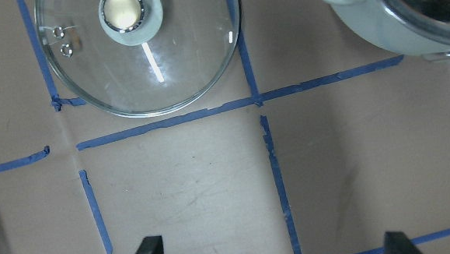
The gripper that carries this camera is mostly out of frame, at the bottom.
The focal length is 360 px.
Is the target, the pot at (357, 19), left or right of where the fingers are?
right

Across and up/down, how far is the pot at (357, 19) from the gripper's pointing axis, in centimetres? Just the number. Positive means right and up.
9.9, 12.8

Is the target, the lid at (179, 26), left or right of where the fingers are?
left

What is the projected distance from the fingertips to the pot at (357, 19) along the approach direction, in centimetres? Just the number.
20.1

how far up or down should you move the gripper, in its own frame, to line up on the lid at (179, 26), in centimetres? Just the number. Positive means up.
13.2

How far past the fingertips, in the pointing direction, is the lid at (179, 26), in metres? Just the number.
0.284

